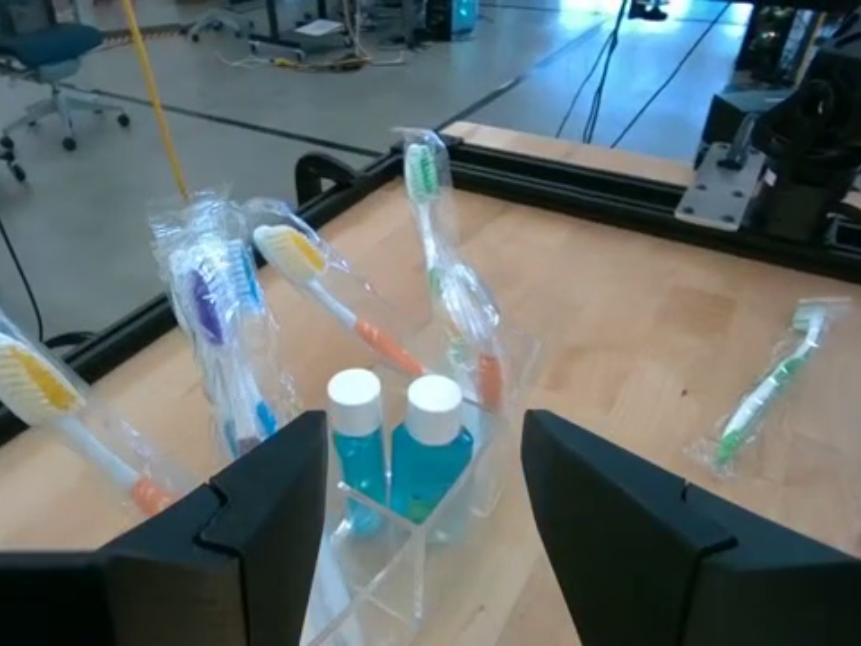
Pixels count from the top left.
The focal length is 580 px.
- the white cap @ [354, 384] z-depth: 24.3 centimeters
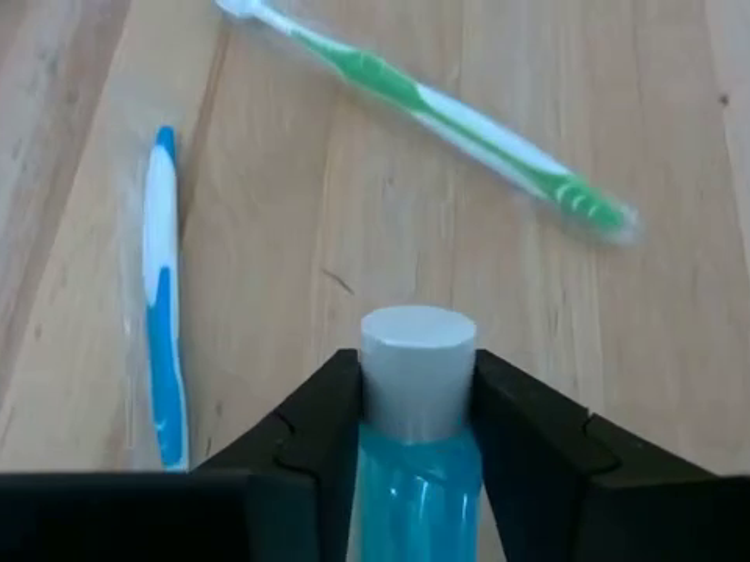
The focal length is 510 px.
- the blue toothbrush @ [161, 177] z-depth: 17.9 centimeters
